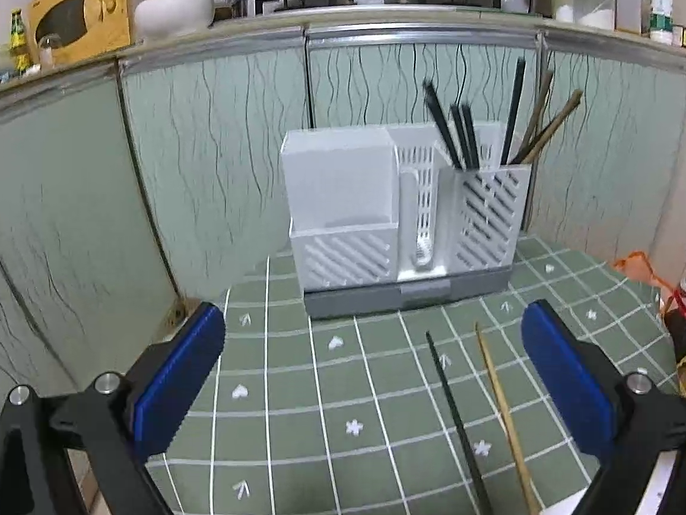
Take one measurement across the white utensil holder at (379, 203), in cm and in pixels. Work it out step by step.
Real span ≈ 23.9 cm
Opposite edges: (290, 214), (525, 201)
Span in pixels = √((525 - 290)² + (214 - 201)²) = 235 px
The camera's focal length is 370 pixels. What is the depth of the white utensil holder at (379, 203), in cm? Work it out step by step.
Distance from the camera = focal length × real span / span in pixels = 370 × 23.9 / 235 = 37.6 cm
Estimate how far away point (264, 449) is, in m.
0.243
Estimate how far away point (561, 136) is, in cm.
66.9
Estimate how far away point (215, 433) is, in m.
0.250
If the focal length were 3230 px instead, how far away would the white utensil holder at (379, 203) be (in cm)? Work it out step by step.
Distance from the camera = focal length × real span / span in pixels = 3230 × 23.9 / 235 = 328.5 cm
